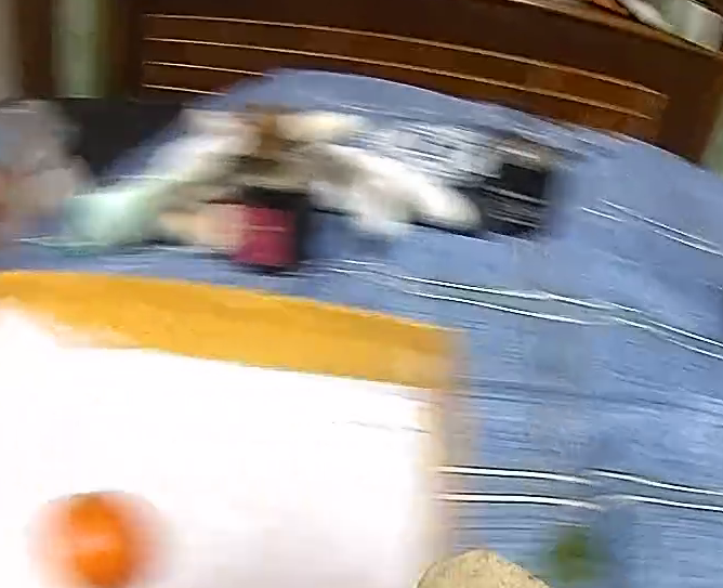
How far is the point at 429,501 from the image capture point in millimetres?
248

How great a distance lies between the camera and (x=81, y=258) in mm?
368

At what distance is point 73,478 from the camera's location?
0.797 feet

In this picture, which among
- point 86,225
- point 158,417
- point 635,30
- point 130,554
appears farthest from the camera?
point 635,30

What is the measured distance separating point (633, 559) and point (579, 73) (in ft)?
3.466

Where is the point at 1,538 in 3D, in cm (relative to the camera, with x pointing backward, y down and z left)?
(-21.6, 8.1, 14.1)

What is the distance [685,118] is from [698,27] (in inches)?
7.19

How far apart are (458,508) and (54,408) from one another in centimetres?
18.1

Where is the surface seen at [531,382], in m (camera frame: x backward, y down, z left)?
(-0.316, 0.043, -0.083)

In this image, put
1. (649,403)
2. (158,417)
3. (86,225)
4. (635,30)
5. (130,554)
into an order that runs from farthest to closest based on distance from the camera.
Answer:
(635,30) > (86,225) > (649,403) > (158,417) > (130,554)

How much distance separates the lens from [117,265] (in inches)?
14.37

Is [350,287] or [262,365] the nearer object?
[262,365]

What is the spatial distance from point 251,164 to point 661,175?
0.399 meters

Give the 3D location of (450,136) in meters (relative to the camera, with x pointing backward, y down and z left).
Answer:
(-0.575, -0.140, -0.073)

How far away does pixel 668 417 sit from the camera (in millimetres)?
302

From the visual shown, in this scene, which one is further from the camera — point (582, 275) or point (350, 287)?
point (582, 275)

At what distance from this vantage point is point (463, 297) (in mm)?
372

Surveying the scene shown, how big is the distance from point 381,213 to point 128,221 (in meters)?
0.143

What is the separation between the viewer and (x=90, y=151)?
1.032m

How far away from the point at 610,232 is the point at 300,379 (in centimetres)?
28.1

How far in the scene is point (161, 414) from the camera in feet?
0.906

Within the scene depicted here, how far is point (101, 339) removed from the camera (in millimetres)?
297

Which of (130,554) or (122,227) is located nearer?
(130,554)
